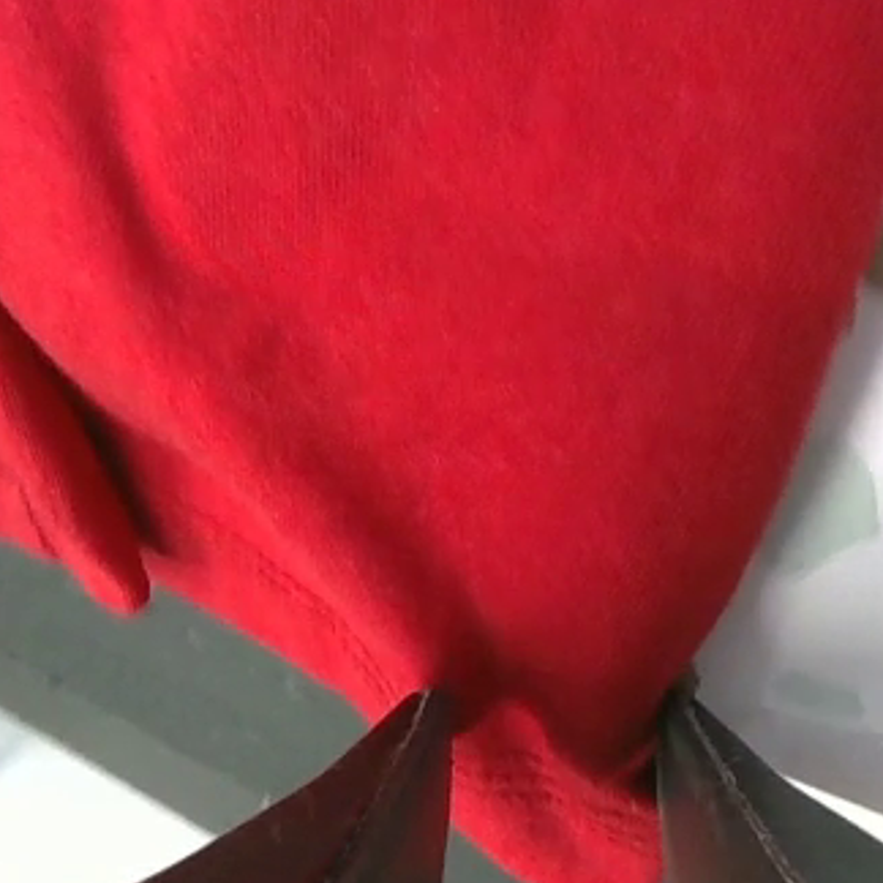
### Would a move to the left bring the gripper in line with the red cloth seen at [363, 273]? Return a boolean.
True

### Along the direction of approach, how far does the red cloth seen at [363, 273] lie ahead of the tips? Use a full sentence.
Along the tool axis, the red cloth seen at [363, 273] sits beyond the tool tip by 0.012 metres.

